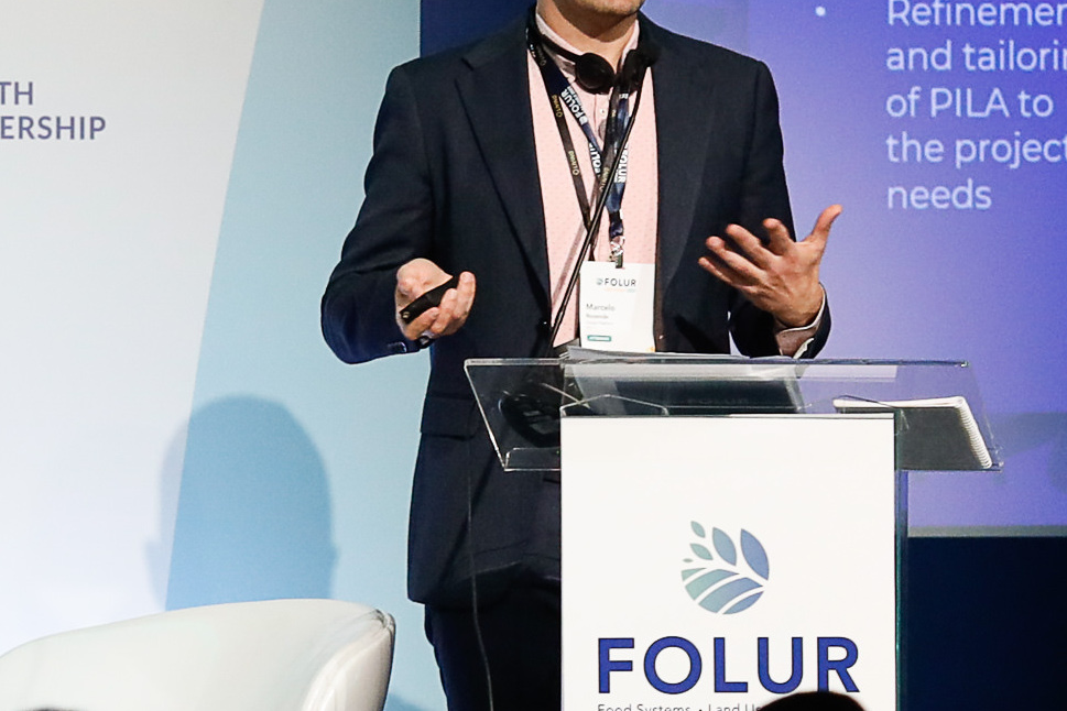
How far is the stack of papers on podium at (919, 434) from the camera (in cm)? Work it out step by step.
Edges: (833, 402), (997, 466)
Real size ≈ 17.7 cm
Size in the image = sqrt((997 - 833)^2 + (466 - 402)^2) = 176 px
Focal length ≈ 7390 px
Distance from the camera = focal length * real size / size in the image = 7390 * 17.7 / 176 = 743.2 cm
